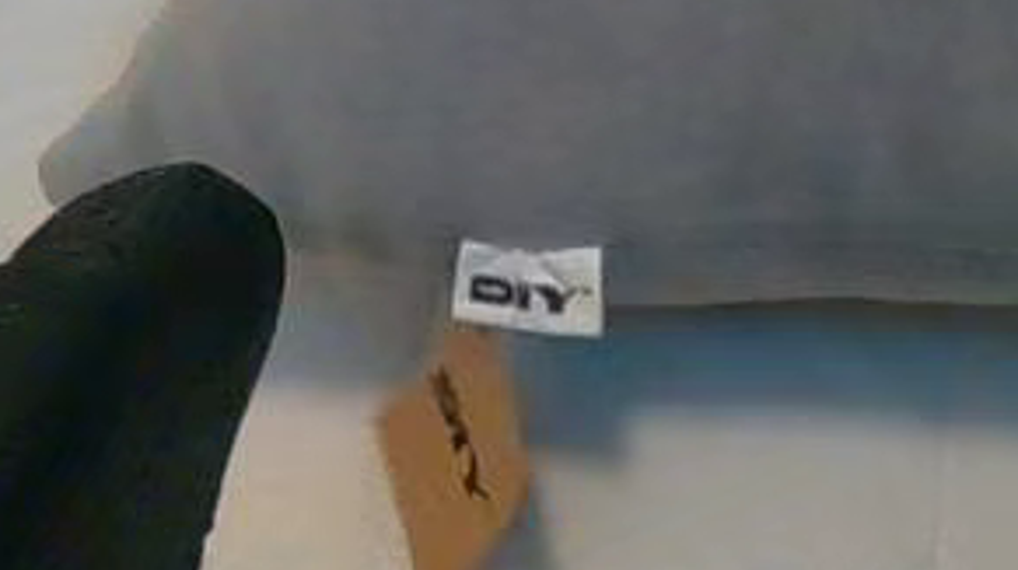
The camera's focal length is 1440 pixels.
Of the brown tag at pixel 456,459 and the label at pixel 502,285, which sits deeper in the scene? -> brown tag
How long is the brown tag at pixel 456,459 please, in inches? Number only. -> 1.7
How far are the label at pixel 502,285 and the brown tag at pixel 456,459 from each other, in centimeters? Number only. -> 6.2
